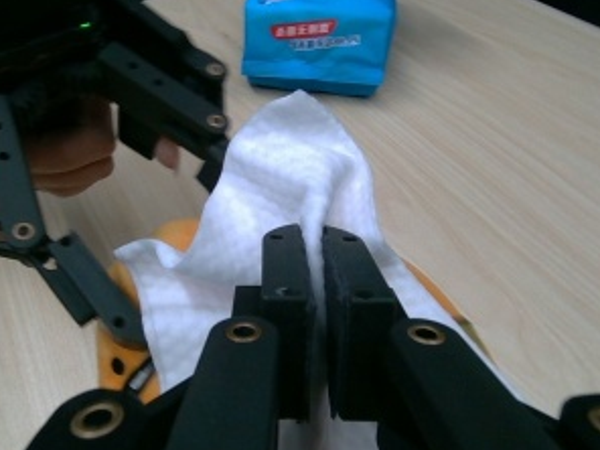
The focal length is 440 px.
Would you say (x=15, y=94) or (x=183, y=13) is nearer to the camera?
(x=15, y=94)

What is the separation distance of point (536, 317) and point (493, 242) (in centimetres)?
5.1

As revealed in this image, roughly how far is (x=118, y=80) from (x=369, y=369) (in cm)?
12.4

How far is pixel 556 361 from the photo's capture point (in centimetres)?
22.4

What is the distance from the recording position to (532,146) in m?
0.335

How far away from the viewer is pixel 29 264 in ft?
0.385

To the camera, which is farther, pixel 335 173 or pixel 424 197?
pixel 424 197

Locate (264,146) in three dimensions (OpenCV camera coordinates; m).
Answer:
(-0.012, -0.025, 0.142)

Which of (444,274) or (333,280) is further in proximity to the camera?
(444,274)

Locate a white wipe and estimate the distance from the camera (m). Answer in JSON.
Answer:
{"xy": [292, 177], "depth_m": 0.132}

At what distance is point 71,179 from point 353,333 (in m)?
0.155

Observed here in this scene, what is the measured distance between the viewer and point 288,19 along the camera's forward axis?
0.323 meters

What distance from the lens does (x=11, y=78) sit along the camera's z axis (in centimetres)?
12.8

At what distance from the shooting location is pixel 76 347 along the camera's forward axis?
20.6 cm

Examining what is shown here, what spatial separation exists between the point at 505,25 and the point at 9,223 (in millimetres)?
499

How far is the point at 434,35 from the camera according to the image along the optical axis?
443 millimetres

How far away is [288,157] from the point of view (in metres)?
0.140

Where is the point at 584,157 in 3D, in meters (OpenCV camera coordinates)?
(0.203, -0.049, 0.331)
